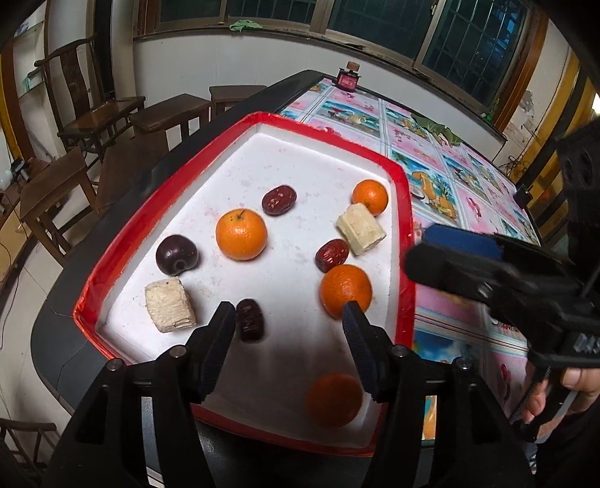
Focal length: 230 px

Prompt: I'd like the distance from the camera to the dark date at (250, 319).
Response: 13.1 cm

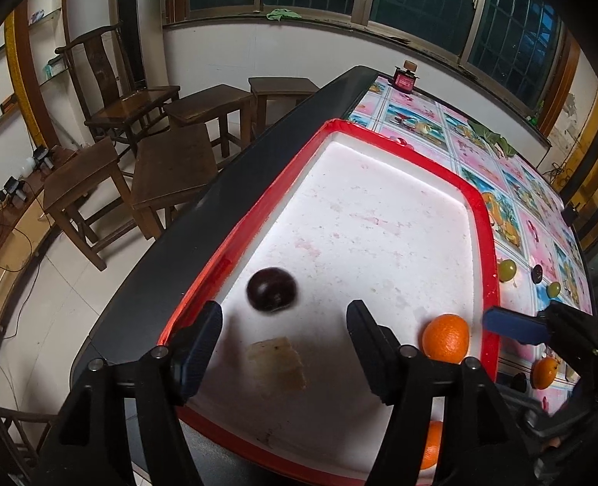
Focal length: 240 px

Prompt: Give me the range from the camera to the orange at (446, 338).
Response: 11.8 cm

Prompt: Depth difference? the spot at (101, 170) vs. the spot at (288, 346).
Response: 49.1 cm

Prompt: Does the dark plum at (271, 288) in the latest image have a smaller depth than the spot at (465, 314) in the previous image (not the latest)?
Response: yes

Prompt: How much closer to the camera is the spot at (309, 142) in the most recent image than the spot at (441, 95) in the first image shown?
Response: 71.7 cm

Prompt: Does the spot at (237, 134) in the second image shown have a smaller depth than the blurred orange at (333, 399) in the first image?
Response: no

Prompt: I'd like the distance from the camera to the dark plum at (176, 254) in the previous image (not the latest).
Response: 13.8 cm

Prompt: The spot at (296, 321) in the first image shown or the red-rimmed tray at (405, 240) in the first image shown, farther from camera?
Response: the red-rimmed tray at (405, 240) in the first image shown

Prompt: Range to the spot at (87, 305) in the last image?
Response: 74.5 cm

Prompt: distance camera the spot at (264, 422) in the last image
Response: 10.5 cm

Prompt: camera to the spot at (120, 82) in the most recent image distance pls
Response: 94.8 cm

